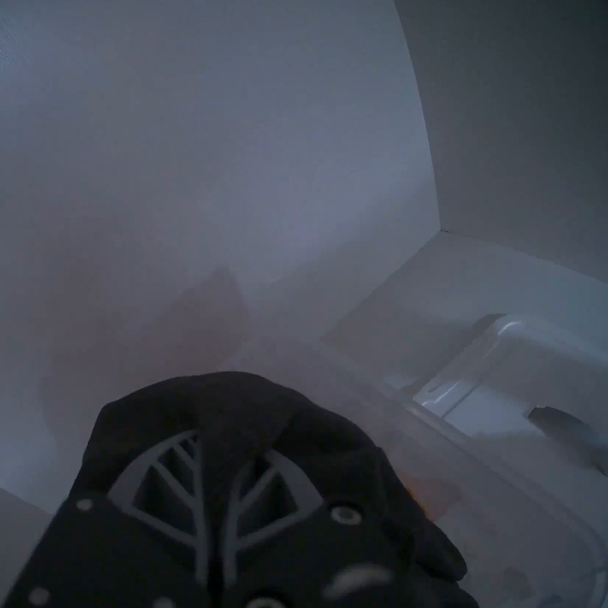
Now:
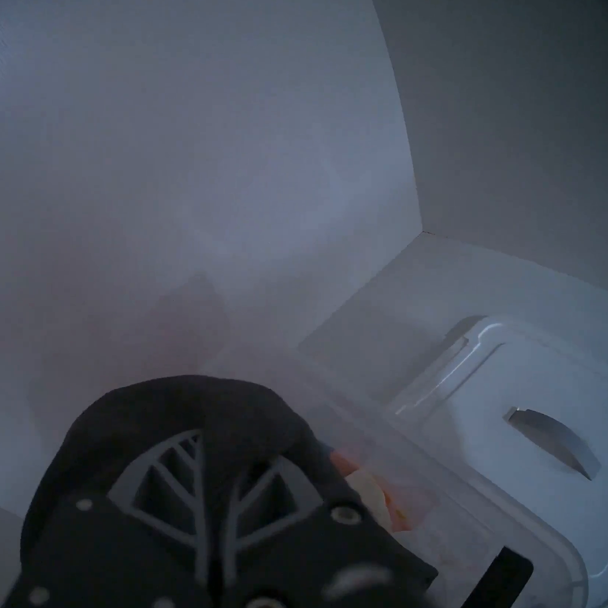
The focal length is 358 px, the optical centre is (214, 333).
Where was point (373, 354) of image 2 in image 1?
[393, 350]
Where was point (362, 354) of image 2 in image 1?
[382, 351]
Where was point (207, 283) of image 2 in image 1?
[229, 279]
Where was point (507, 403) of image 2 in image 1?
[527, 400]
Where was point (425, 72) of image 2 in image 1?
[445, 71]
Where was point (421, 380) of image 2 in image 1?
[442, 376]
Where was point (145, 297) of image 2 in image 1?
[169, 292]
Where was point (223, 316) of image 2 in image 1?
[244, 312]
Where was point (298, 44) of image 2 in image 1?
[321, 41]
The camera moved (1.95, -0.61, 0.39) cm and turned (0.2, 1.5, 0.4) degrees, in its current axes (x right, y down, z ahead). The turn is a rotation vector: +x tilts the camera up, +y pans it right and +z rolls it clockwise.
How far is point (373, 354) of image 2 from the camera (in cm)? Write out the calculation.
In image 1: (393, 350)
Lens distortion: small
Without the rotation = (393, 350) rotated by (-0.2, -1.5, -0.4) degrees = (382, 350)
Shift in x = 382 - 373 = 9 px, too small to triangulate
Estimated depth ≈ 61.4 cm
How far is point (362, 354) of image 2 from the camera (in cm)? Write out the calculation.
In image 1: (382, 351)
Lens distortion: small
Without the rotation = (382, 351) rotated by (-0.2, -1.5, -0.4) degrees = (371, 351)
Shift in x = 371 - 362 = 9 px, too small to triangulate
Estimated depth ≈ 62.2 cm
